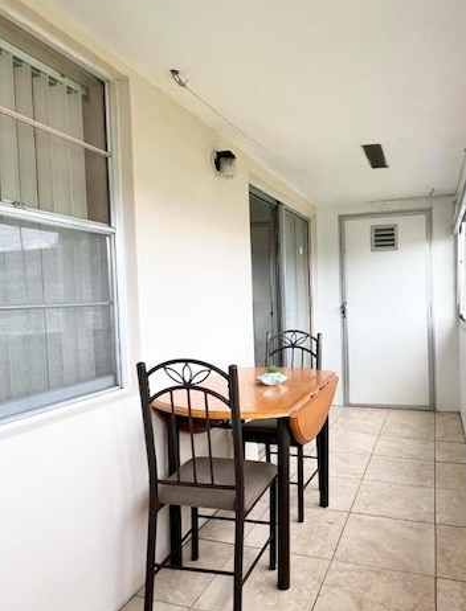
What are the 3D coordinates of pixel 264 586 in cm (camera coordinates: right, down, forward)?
(15, 122, 188)

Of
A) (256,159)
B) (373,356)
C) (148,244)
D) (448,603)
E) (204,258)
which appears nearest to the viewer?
(448,603)

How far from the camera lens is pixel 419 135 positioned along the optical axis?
2823 mm

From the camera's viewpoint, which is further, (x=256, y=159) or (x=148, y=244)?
(x=256, y=159)

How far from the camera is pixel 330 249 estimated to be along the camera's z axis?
490cm

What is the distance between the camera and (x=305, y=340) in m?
4.36

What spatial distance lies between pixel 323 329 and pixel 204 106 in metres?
3.05

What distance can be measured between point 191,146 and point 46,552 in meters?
2.01

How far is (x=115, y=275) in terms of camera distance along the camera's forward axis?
2.08m

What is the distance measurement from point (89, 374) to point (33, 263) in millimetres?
493

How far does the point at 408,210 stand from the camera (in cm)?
452

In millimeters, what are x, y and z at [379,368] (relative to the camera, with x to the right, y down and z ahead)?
(1639, 705, 4729)

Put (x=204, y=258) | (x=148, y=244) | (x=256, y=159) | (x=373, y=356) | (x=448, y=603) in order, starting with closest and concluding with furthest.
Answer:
(x=448, y=603), (x=148, y=244), (x=204, y=258), (x=256, y=159), (x=373, y=356)

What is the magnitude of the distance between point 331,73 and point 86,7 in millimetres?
1042

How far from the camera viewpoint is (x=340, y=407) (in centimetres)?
482

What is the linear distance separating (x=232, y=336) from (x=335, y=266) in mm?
2287

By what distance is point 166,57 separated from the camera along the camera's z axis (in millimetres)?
2051

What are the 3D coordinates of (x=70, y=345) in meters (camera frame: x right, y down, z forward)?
(-0.61, 0.17, 1.89)

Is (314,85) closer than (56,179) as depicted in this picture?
No

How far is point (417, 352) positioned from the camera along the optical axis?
4.55m

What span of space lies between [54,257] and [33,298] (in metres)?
0.19

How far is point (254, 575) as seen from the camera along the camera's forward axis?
6.46 ft

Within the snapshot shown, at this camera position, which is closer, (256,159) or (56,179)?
(56,179)
